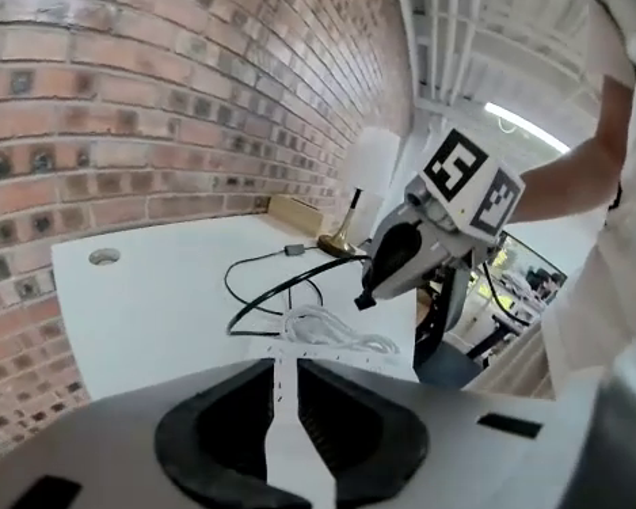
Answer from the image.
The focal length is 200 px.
Input: depth from camera for the surface at (179, 152)
(Unit: millimetres)
Output: That's 370 millimetres.
Input: Depth estimate for the surface at (267, 330), please. (Unit: millimetres)
Output: Its depth is about 273 millimetres.
Input: Find the depth of the surface at (404, 255). (Unit: millimetres)
Output: Roughly 243 millimetres.
Input: How far apart, point to point, are the surface at (179, 152) and the surface at (411, 168) (millimetres)?
Output: 3938 millimetres or so.
